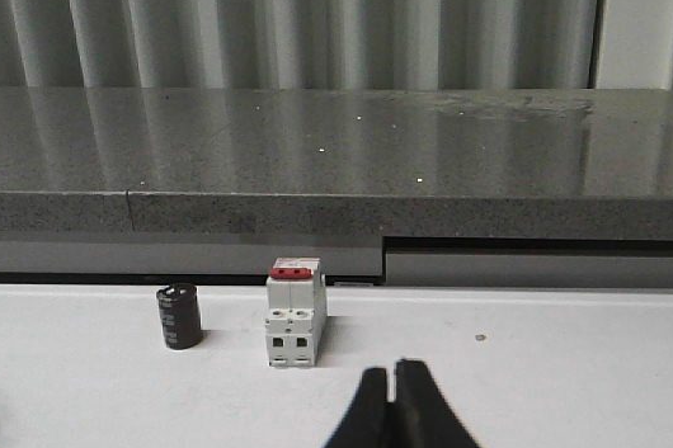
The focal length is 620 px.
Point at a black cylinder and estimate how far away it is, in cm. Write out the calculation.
Position in the image: (178, 301)
Endpoints: (175, 283), (184, 347)
Apparent size = sqrt((184 - 175)**2 + (347 - 283)**2) = 65 px
Physical size ~ 5.1 cm
Distance from the camera = focal length * physical size / apparent size = 620 * 5.1 / 65 = 48.6 cm
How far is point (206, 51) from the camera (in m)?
1.080
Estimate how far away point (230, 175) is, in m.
0.608
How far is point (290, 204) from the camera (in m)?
0.559
